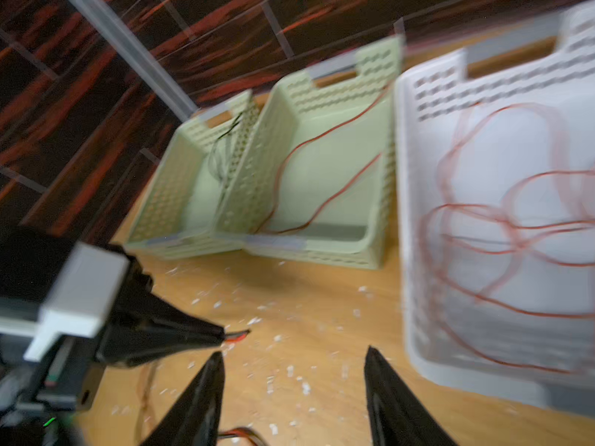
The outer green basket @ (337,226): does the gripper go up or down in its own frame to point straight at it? down
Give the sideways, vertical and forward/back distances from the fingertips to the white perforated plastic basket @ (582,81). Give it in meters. 0.299 meters to the right, then 0.092 meters up, then 0.220 meters forward
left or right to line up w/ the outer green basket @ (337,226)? right
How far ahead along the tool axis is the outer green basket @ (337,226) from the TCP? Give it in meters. around 0.229 meters
